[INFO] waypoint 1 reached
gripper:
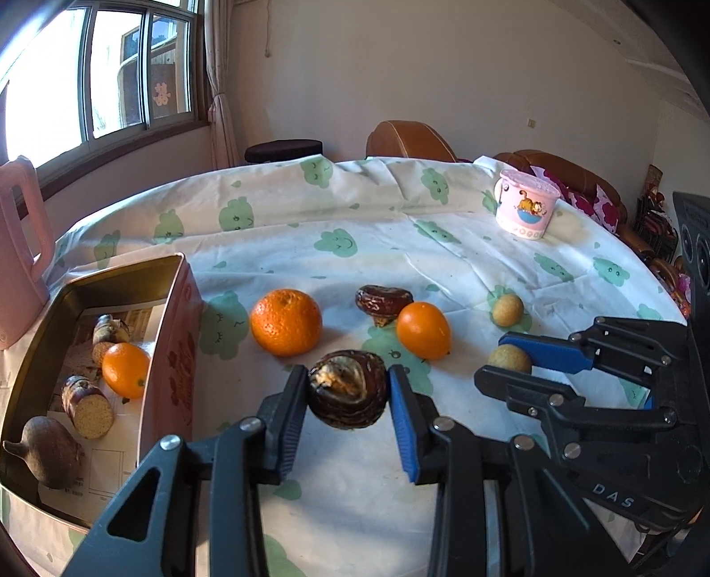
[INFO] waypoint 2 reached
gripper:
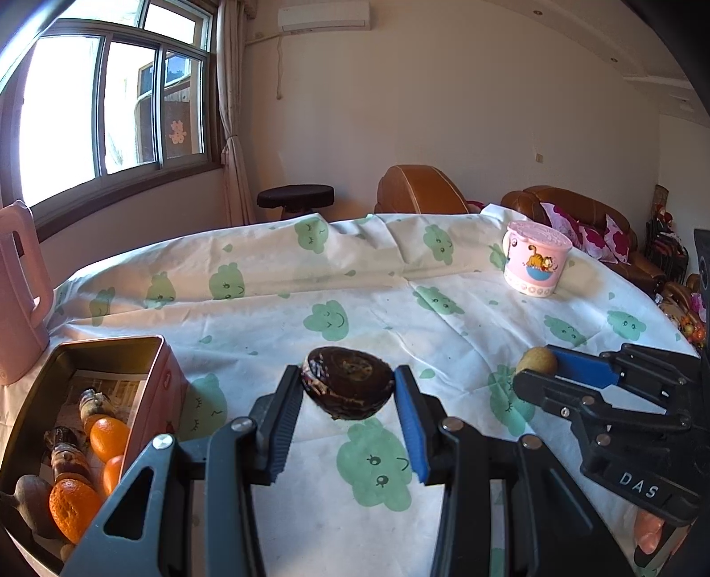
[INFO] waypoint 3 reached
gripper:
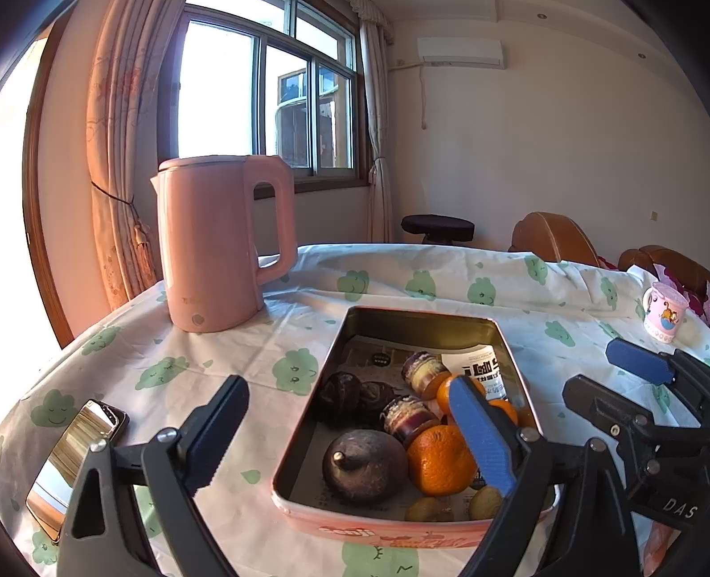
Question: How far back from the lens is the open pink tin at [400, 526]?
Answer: 8.2 centimeters

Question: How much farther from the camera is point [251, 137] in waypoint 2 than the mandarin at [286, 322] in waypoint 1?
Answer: 191.9 centimeters

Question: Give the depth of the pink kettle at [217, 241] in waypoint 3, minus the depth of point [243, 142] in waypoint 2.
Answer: -172.4 centimeters

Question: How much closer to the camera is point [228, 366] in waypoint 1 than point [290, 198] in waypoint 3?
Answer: 16.2 centimeters

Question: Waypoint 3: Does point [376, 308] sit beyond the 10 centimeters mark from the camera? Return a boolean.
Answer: true

